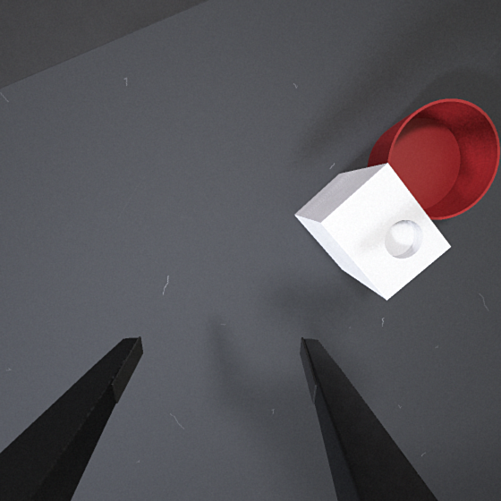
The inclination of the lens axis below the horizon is 78 degrees.
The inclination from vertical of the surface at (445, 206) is 6 degrees.
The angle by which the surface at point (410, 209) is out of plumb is 90 degrees.
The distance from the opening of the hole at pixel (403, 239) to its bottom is 0.8 centimetres.
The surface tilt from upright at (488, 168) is 4 degrees.
